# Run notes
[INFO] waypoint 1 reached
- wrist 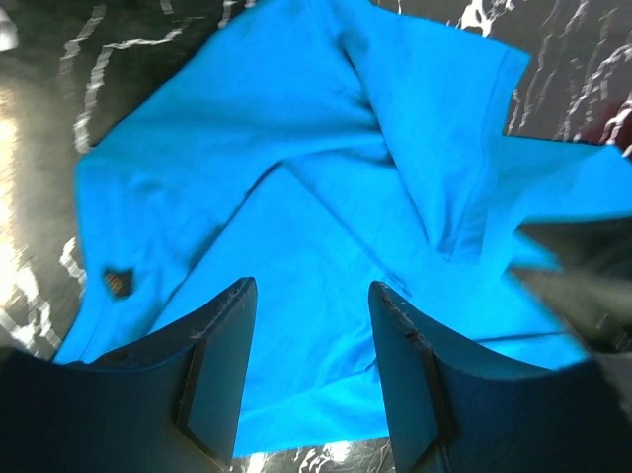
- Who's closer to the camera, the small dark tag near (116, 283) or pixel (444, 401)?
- pixel (444, 401)
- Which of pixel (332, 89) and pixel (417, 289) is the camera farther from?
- pixel (417, 289)
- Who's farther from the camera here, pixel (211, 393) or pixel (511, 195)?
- pixel (511, 195)
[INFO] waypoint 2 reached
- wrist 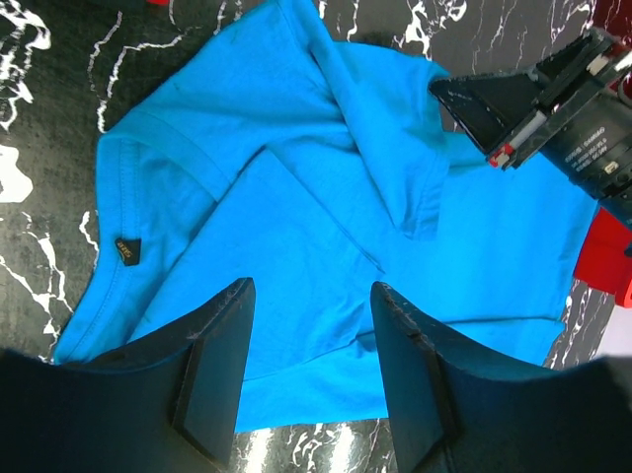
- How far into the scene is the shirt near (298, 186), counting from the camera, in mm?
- 291 millimetres
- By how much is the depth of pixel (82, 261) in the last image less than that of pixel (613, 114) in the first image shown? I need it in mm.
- 123 millimetres
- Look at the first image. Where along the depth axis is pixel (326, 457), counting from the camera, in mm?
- 370 millimetres
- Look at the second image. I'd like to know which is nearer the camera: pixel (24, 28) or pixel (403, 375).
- pixel (403, 375)
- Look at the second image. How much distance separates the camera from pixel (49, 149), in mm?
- 211 millimetres
